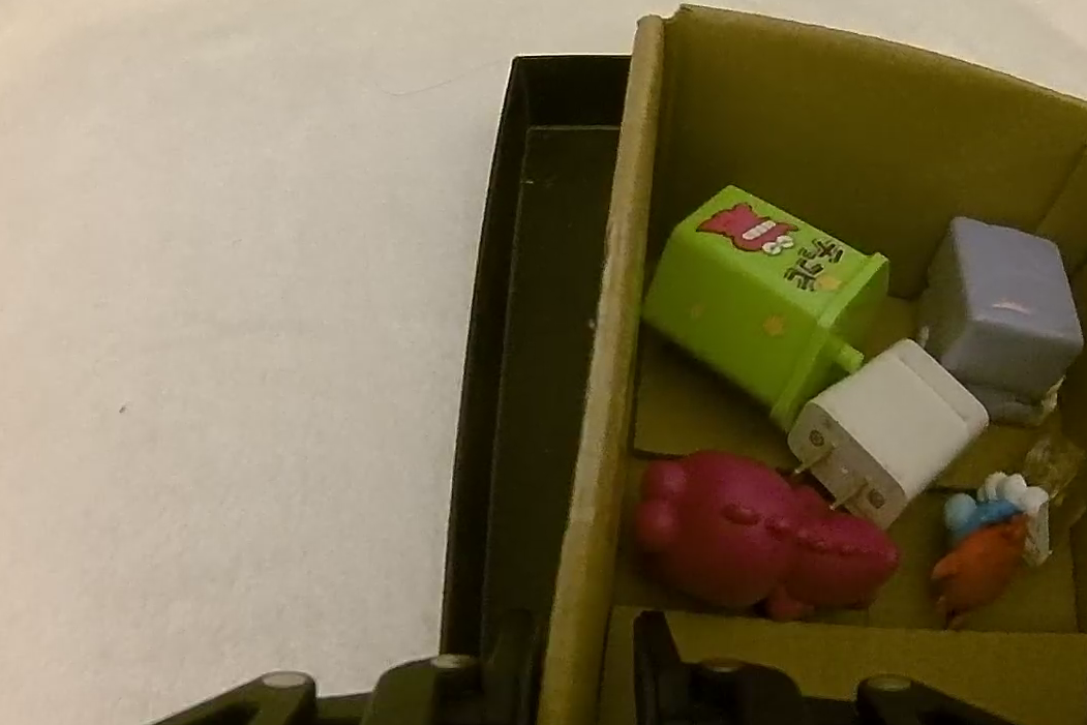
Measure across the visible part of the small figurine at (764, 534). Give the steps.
Actual size ≈ 3.3 cm
Edge pixels: (731, 607), (788, 482)
Apparent size = √((788 - 731)² + (607 - 482)²) = 137 px
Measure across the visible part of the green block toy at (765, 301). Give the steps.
Actual size ≈ 4.7 cm
Edge pixels: (729, 379), (803, 221)
Apparent size = √((803 - 729)² + (379 - 221)²) = 174 px
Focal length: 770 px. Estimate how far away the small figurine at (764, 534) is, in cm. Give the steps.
Distance = focal length × actual size / apparent size = 770 × 3.3 / 137 = 18.5 cm
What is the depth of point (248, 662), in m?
0.206
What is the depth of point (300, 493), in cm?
22.9
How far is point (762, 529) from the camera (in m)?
0.176
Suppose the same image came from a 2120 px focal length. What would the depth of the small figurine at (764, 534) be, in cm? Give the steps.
Distance = focal length × actual size / apparent size = 2120 × 3.3 / 137 = 51.1 cm
